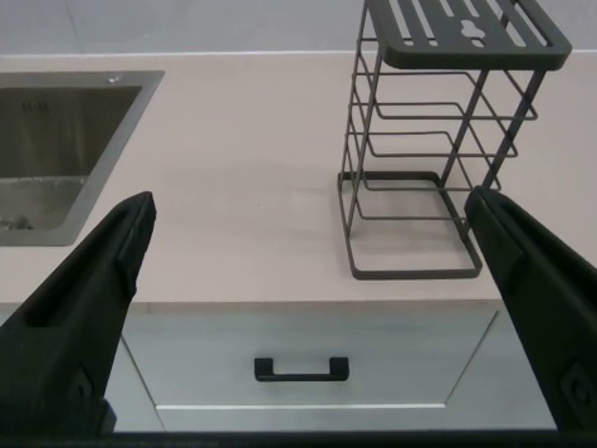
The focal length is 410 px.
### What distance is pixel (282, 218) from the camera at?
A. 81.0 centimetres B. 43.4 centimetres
B. 43.4 centimetres

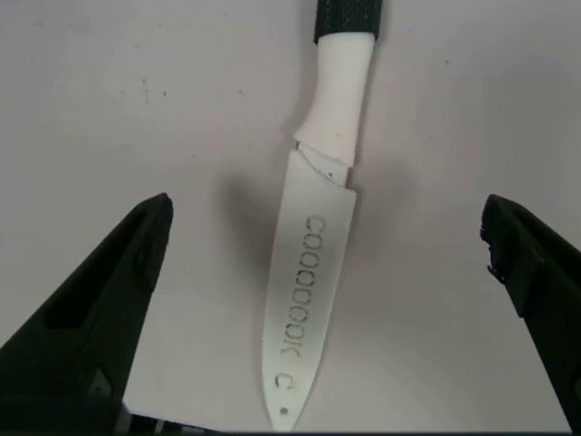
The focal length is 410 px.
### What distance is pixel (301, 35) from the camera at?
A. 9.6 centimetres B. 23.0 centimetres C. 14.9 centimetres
C. 14.9 centimetres

